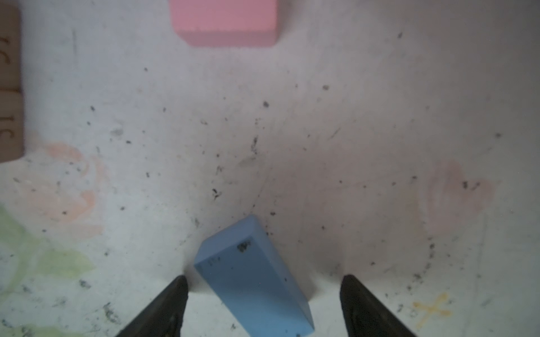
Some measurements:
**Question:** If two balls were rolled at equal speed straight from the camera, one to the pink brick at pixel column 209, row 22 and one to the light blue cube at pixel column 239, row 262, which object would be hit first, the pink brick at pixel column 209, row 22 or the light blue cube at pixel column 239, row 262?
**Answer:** the pink brick

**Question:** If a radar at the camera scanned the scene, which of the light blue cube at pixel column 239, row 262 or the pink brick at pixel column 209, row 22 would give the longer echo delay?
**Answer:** the light blue cube

